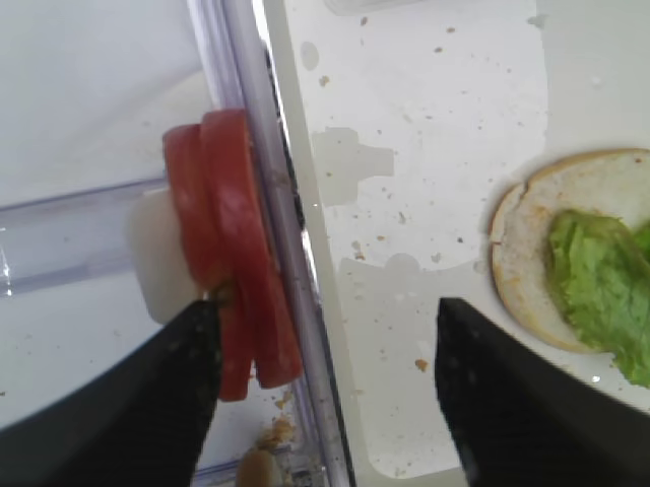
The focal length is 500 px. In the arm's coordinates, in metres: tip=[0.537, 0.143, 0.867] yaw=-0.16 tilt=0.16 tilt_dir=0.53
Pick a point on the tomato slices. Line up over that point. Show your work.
Tomato slices: pixel (229, 255)
Spot straight below the gripper: (300, 233)
Gap right in the image ≈ -0.025 m
Gap up in the image ≈ 0.011 m (measured parallel to the ground, though from here the point appears below the landing spot)
Image right, in the arm's axes = (cos(yaw), sin(yaw)) = (cos(-0.16), sin(-0.16)) = (0.987, -0.159)
Image up, in the arm's axes = (-sin(yaw), cos(yaw)) = (0.159, 0.987)
Move = gap right × image right + gap up × image up = -0.025 × (0.987, -0.159) + 0.011 × (0.159, 0.987) = (-0.023, 0.015) m
Goal = tip + move = (0.537, 0.143) + (-0.023, 0.015) = (0.514, 0.158) m
Length of the move = √((-0.023)² + 0.015²) = 0.027 m
Lined up already (within 0.02 m)? 0.027 ≥ 0.02, so no
